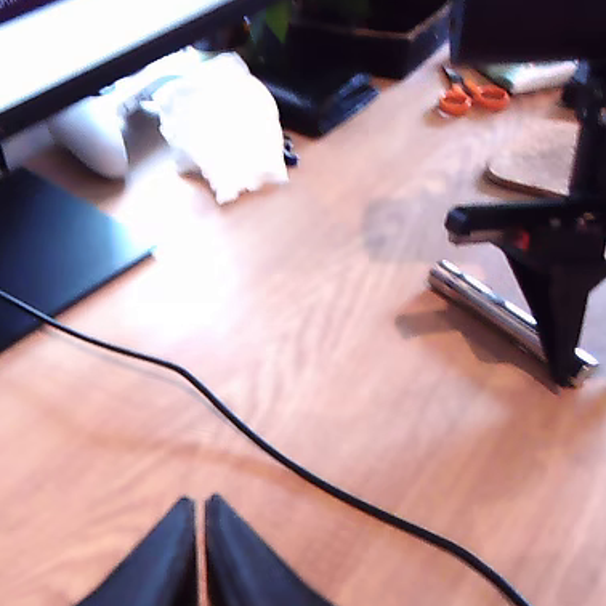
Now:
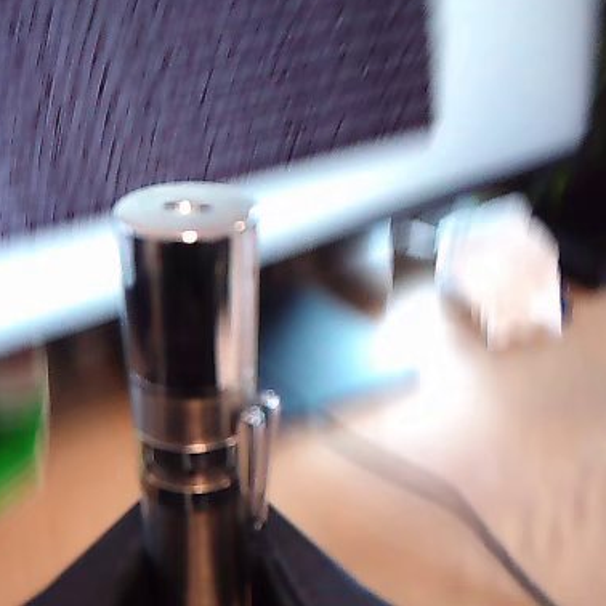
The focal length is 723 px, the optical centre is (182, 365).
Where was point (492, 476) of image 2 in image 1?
[223, 337]
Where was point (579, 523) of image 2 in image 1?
[299, 366]
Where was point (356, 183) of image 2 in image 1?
[28, 48]
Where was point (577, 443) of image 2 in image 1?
[300, 288]
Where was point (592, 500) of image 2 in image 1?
[311, 341]
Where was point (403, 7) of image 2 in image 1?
out of view
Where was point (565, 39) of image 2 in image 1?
out of view
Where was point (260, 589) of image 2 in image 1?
on the gripper
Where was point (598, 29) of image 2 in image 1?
out of view
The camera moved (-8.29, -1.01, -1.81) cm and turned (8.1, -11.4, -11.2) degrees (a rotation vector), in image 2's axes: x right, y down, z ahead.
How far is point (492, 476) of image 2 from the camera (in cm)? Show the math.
In image 1: (223, 337)
Lens distortion: small
Without the rotation = (223, 337) rotated by (-8.1, 11.4, 11.2) degrees = (366, 463)
Parallax in x = 366 − 492 = -126 px
Pixels from centre = 366 − 182 = 184 px
Depth = (focal length × move right − pixels from centre × move ahead) / parallax = (723 × (-8.29) − 184 × (-1.81)) / (-126) = (-5993.67 − (-333.04)) / (-126) = -5660.63 / (-126) = 44.9 cm
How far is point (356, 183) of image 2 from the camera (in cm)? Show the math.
In image 1: (28, 48)
Lens distortion: small
Without the rotation = (28, 48) rotated by (-8.1, 11.4, 11.2) degrees = (228, 158)
Parallax in x = 228 − 356 = -128 px
Pixels from centre = 228 − 182 = 46 px
Depth = (focal length × move right − pixels from centre × move ahead) / parallax = (723 × (-8.29) − 46 × (-1.81)) / (-128) = (-5993.67 − (-83.26)) / (-128) = -5910.41 / (-128) = 46.2 cm
